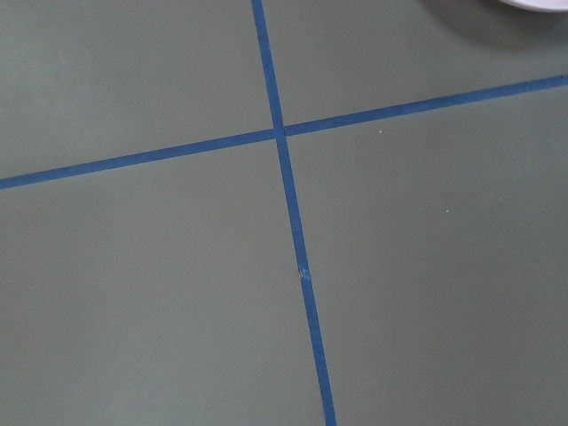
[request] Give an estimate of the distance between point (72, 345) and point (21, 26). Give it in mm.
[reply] 320 mm
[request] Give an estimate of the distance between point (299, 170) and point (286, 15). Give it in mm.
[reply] 149 mm
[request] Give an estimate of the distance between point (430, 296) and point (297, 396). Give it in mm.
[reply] 157 mm
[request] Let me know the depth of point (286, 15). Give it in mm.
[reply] 394 mm
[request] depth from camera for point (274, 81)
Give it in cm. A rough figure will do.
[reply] 39 cm
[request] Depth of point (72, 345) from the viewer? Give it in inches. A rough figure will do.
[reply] 16 in
